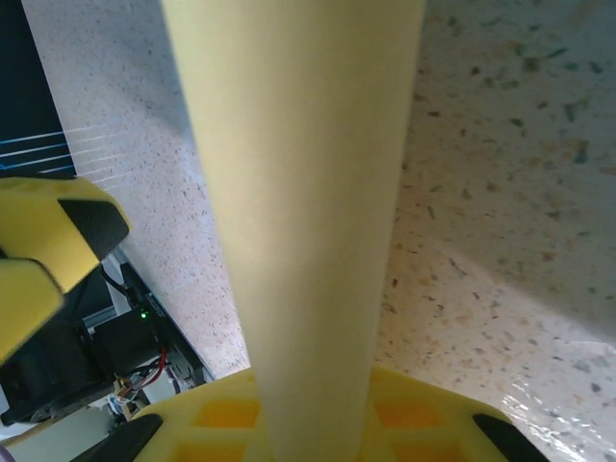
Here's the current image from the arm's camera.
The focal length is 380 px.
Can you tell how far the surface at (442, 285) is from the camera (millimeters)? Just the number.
115
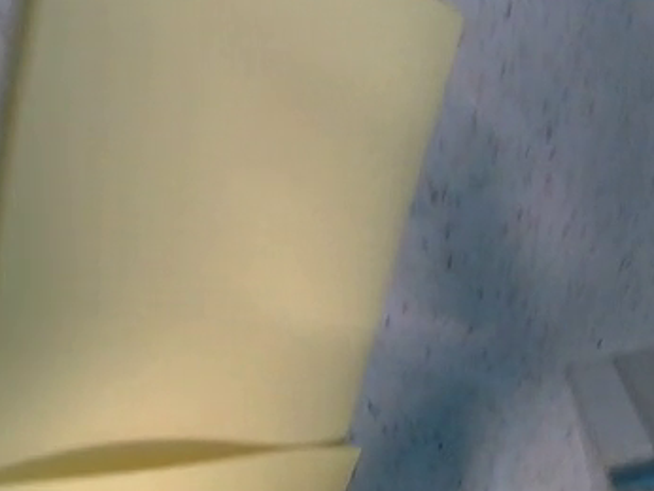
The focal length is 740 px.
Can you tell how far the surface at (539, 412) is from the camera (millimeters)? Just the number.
268
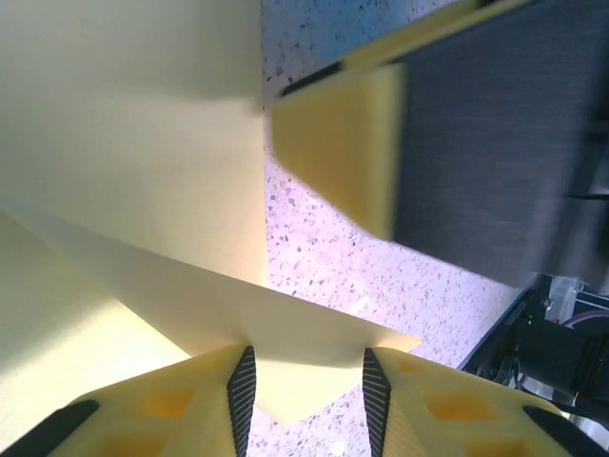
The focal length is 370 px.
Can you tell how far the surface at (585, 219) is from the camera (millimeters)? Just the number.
80
